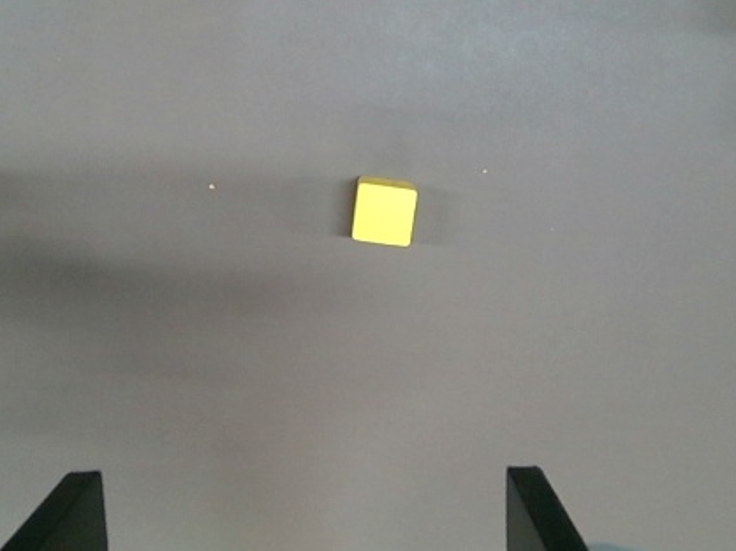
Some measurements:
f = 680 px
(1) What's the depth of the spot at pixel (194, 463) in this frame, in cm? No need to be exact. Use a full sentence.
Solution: The distance from the camera to the spot at pixel (194, 463) is 69 cm.
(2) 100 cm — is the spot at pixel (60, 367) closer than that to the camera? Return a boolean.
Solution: true
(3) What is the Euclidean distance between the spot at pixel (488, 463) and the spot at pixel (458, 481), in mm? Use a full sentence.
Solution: The estimated distance from the spot at pixel (458, 481) to the spot at pixel (488, 463) is 35 mm.
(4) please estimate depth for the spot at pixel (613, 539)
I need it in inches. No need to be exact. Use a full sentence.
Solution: In camera coordinates, the spot at pixel (613, 539) has a depth of 28 in.
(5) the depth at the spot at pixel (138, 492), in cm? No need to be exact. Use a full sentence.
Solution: Relative to the camera, the spot at pixel (138, 492) sits at a depth of 70 cm.
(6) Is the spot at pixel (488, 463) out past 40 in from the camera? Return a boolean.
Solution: false
